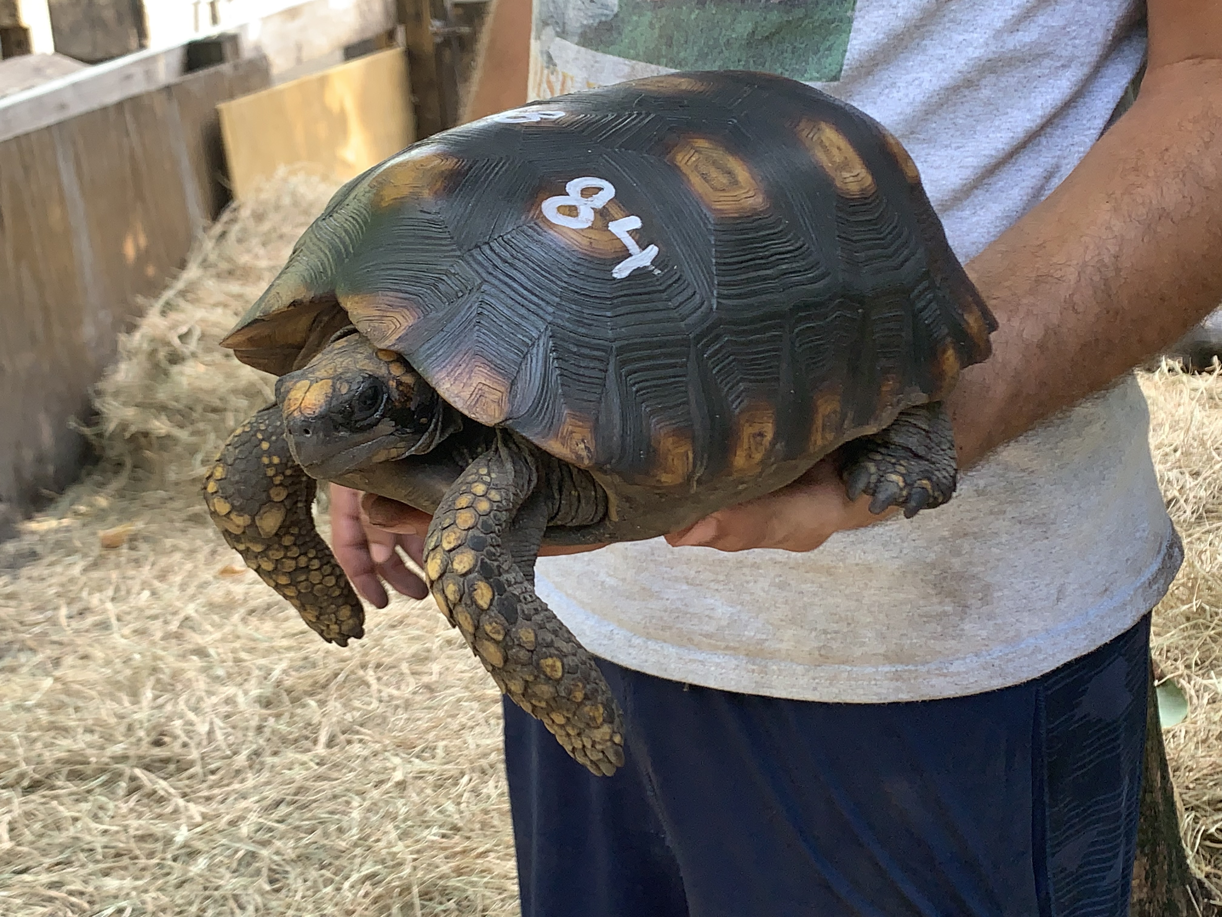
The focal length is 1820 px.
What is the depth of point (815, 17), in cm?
106.5
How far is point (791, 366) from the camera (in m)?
0.95
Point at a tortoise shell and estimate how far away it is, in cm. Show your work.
Pixel: (646, 279)
Endpoints: (286, 267), (970, 285)
Size in pixels = √((970 − 286)² + (285 − 267)²) = 684 px
Actual size ≈ 35.0 cm
Distance = focal length × actual size ÷ size in pixels = 1820 × 35.0 ÷ 684 = 93.1 cm
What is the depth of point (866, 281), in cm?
97.6
